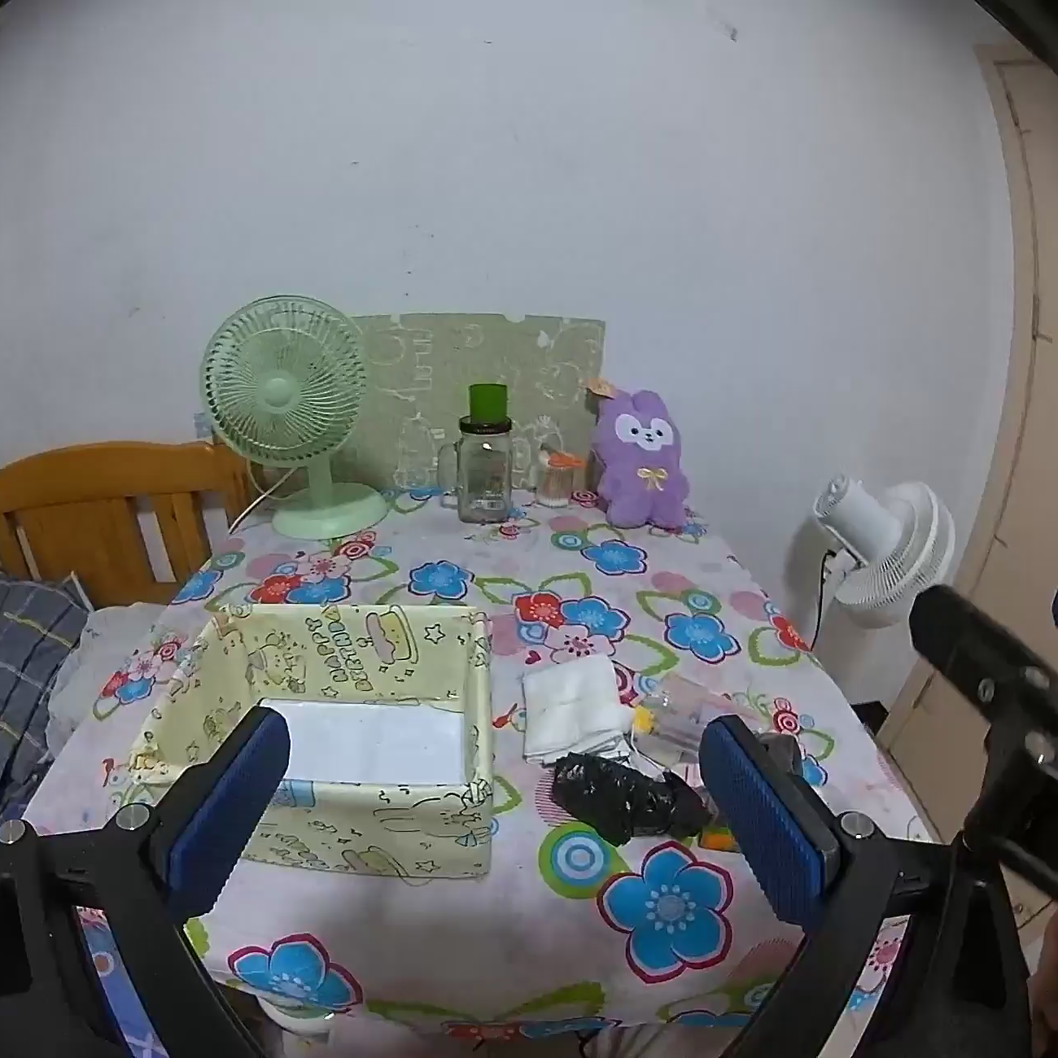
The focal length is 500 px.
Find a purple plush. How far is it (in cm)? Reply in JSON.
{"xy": [637, 442], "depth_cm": 68.0}
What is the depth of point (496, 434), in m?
0.641
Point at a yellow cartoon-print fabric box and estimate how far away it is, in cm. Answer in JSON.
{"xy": [393, 655], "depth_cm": 34.7}
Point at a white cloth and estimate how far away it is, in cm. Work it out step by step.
Location: (574, 706)
Endpoints: (526, 720), (619, 697)
Size in pixels = √((619 − 526)² + (720 − 697)²) = 96 px
Real size ≈ 6.9 cm
Distance = focal length × real size ÷ size in pixels = 500 × 6.9 ÷ 96 = 35.9 cm
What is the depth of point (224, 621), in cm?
32.3
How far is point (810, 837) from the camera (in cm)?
6.0
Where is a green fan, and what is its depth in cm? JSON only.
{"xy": [284, 380], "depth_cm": 50.0}
